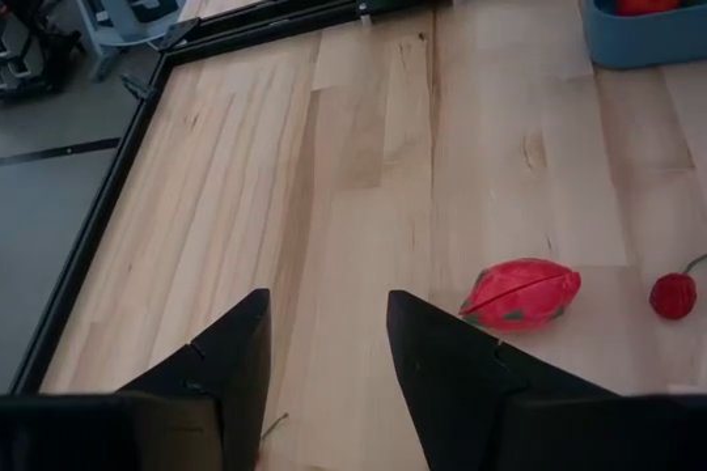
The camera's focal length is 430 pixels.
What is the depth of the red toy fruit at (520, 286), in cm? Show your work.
Real span ~ 4.6 cm
Edges: (520, 259), (520, 330)
Span in the image = 330 - 259 = 71 px
Depth = focal length * real span / span in the image = 430 * 4.6 / 71 = 27.9 cm
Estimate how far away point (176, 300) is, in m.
0.430
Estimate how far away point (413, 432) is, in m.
0.293
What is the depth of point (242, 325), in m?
0.083
